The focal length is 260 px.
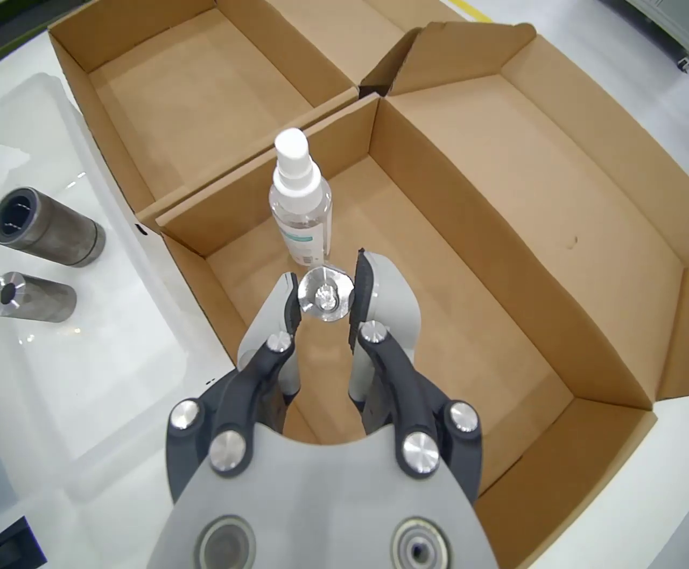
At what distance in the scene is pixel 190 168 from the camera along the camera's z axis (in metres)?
0.271

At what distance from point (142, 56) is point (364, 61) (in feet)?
0.989

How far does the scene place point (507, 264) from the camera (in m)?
0.208

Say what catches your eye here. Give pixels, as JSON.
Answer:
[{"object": "clear spray bottle", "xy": [300, 199]}, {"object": "dark metal sleeve", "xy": [51, 227]}, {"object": "smaller silver cylinder", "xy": [35, 298]}, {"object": "clear plastic bin", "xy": [81, 345]}]

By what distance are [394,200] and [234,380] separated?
23.5 cm

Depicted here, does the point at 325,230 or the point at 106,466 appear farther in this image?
the point at 106,466

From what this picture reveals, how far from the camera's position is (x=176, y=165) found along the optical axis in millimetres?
272

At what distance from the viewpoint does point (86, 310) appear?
0.772ft

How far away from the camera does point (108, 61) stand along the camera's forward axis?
1.027ft

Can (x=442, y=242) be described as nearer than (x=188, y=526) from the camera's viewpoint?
No

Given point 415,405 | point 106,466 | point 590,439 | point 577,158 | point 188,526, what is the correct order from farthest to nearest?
point 577,158 > point 106,466 > point 590,439 > point 415,405 > point 188,526

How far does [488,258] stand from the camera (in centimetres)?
22.1

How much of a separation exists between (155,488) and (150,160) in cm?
31.7

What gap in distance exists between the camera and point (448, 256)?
25.0 centimetres

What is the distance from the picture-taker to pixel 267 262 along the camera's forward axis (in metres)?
0.247

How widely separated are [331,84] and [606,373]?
0.341 m

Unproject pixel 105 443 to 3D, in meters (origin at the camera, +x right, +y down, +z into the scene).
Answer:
(-0.201, 0.150, 0.207)

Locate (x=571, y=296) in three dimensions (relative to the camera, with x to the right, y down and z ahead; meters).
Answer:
(0.170, 0.018, 0.175)
